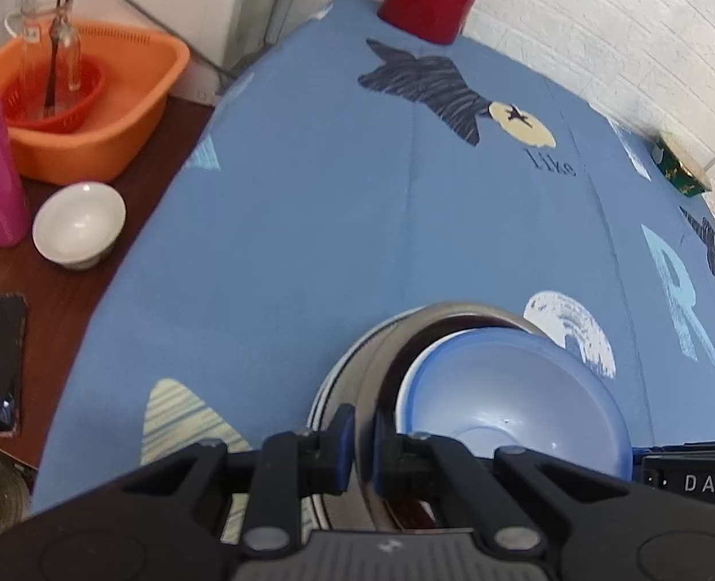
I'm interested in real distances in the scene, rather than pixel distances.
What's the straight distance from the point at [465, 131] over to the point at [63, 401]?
about 0.454 meters
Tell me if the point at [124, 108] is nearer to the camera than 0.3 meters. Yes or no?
no
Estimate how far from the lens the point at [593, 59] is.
about 0.651 meters
